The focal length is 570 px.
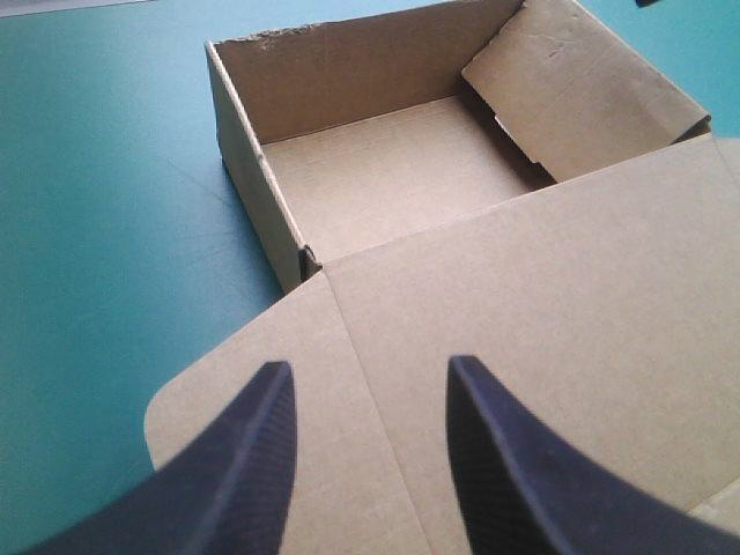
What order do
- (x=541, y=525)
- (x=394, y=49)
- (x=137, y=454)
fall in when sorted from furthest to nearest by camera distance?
(x=394, y=49) > (x=137, y=454) > (x=541, y=525)

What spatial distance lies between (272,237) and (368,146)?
0.15 meters

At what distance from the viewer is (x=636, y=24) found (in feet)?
2.08

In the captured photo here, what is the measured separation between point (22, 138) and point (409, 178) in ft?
0.97

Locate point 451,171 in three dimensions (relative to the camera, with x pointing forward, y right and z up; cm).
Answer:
(46.2, 7.0, 6.3)

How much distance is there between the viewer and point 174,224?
0.40 metres

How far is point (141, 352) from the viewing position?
13.51 inches

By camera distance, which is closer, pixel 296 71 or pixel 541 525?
pixel 541 525

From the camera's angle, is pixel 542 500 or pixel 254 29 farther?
pixel 254 29

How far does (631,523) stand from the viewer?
0.204 feet

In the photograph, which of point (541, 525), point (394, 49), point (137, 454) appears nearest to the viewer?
point (541, 525)

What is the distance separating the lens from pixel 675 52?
609mm

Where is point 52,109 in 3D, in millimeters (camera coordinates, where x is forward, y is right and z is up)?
(457, -247, 111)

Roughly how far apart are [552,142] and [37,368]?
0.38 m

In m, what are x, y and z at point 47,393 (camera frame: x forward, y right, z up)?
(0.322, -0.177, -0.081)

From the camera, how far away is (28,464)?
11.77 inches

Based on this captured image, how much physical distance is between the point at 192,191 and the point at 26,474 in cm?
20.8

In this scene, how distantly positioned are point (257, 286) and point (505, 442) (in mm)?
310

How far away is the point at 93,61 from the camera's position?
49.8 centimetres

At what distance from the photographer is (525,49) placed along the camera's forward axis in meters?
0.46

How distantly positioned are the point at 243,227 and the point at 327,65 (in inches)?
5.33

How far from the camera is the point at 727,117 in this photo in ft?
1.79

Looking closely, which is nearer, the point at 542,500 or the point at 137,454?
the point at 542,500
